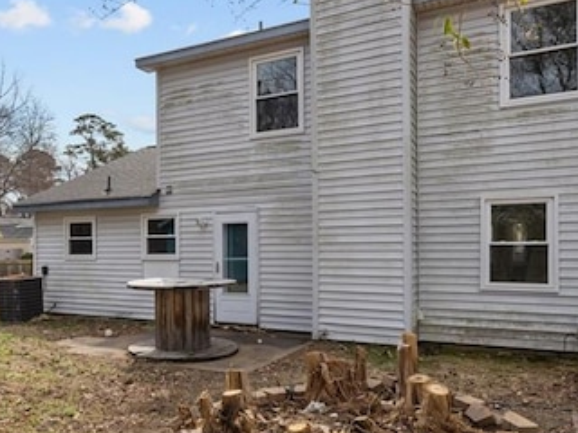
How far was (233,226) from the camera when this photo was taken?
9745mm

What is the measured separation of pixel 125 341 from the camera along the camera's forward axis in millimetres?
8328

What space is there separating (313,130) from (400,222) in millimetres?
1930

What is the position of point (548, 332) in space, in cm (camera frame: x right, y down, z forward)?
(330, 153, 792)

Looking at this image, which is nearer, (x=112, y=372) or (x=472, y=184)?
(x=112, y=372)

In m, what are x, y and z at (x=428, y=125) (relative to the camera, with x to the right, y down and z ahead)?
(1.96, -1.32, 8.61)

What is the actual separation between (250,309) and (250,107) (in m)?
3.47

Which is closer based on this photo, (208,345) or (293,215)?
(208,345)

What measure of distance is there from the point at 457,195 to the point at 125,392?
212 inches

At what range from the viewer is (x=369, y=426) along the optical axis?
13.6 ft

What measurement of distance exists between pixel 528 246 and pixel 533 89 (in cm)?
209

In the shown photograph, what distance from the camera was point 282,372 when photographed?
6536 mm

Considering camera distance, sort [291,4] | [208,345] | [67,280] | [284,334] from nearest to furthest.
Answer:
[291,4] → [208,345] → [284,334] → [67,280]

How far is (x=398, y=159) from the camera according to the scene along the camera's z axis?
26.9 feet

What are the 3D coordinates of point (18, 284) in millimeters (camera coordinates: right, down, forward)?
(-5395, 1353, 10392)

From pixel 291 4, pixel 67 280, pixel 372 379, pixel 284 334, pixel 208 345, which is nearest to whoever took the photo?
pixel 291 4

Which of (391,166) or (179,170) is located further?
(179,170)

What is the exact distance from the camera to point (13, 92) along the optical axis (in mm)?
22977

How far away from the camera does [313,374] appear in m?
4.81

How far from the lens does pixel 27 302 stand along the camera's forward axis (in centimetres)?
1058

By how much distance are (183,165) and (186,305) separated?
11.9 feet

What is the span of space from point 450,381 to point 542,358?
2087 millimetres

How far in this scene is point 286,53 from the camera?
9.36 meters
